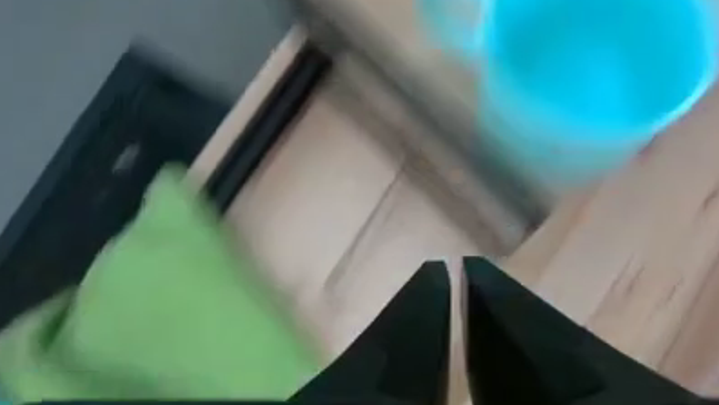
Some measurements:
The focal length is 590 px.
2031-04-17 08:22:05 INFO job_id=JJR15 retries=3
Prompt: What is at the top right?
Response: It is a bright cyan cup, seen partly from above.

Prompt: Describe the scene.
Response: A blurry, tilted view shows a bright cyan cup and a green cloth-like item around a pale wooden area. Dark gripper fingers reach in from the bottom edge. A black object and a grey area are visible on the left.

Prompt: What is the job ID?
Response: The job ID is JJR15.

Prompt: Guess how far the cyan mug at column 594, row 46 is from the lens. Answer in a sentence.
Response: The depth is 25.4 cm.

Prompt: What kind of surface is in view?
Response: It is a light wooden surface with visible grain and seams.

